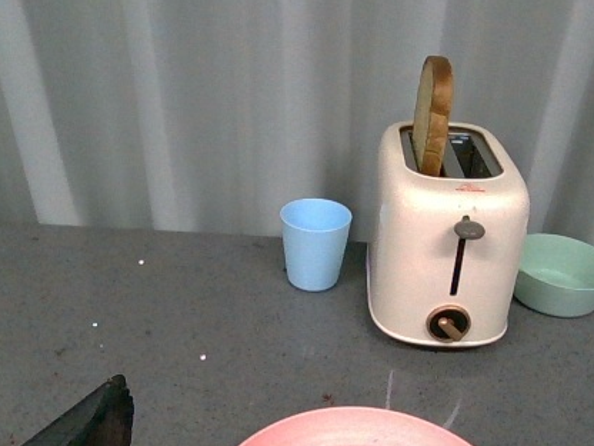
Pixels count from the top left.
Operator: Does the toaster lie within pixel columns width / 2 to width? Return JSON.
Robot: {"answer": "yes"}
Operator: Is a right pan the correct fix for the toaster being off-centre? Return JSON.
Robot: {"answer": "yes"}
